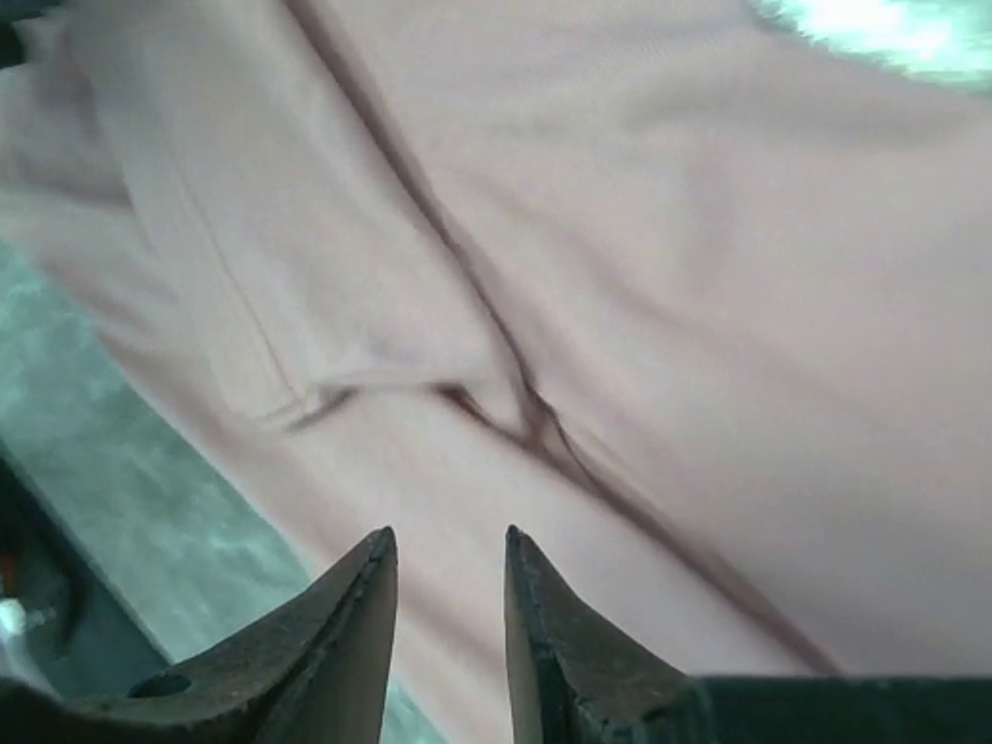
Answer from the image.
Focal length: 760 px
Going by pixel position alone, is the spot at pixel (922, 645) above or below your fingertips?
below
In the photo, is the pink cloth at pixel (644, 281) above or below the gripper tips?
above
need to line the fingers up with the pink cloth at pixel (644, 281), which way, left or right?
right
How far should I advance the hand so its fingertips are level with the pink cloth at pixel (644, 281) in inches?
2.2
